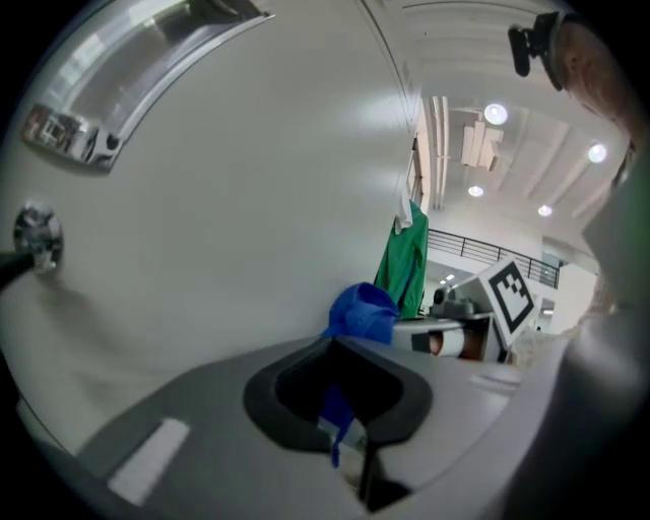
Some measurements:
- How far away does the surface at (x=248, y=220) sit from the point where this was shot? No need to be exact.
- 6 cm.
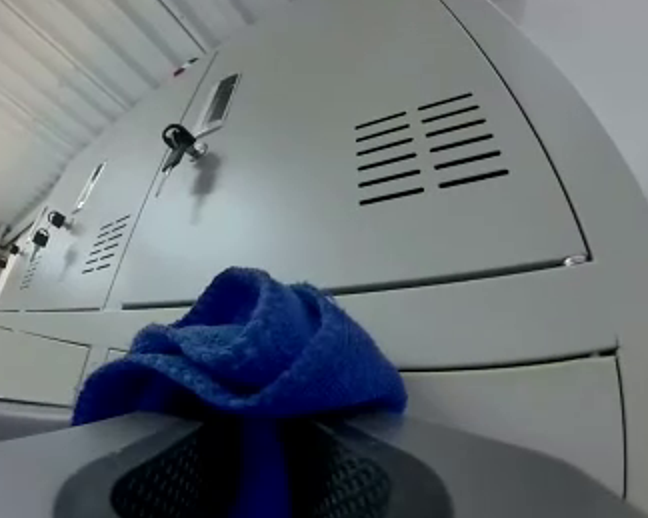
- How far away does the surface at (x=403, y=23) sit from the point where this was shot? No need to be exact.
- 20 cm.
